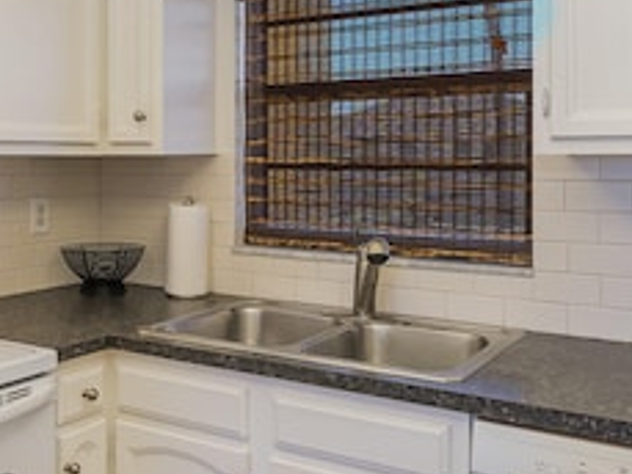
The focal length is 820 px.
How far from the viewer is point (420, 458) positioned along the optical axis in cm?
177

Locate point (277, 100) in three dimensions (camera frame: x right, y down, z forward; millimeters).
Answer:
(-136, -451, 2661)

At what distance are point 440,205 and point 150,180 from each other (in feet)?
3.35

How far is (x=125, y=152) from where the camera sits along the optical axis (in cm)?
249

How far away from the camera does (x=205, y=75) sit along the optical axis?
104 inches

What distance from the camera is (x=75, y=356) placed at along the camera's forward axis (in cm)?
203

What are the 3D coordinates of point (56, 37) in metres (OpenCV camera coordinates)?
(-0.77, -0.59, 2.31)

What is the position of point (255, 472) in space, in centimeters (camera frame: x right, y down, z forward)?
(-15, 54, 197)

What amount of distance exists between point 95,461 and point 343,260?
0.93 metres

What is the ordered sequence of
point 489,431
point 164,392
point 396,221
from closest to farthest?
point 489,431
point 164,392
point 396,221

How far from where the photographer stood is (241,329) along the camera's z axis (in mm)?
2540

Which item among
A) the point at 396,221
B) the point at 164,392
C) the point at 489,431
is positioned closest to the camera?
the point at 489,431

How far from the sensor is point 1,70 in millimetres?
2135

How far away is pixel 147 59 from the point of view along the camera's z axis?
8.04 ft

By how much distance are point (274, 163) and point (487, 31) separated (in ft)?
2.57

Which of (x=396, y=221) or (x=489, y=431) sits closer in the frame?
(x=489, y=431)

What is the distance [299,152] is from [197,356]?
87 centimetres

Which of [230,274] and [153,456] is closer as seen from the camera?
[153,456]

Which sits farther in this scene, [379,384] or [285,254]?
[285,254]

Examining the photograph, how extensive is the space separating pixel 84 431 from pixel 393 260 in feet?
3.24

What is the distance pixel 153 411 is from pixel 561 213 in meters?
1.16

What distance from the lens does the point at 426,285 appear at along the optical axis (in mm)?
2424

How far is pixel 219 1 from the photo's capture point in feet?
8.76
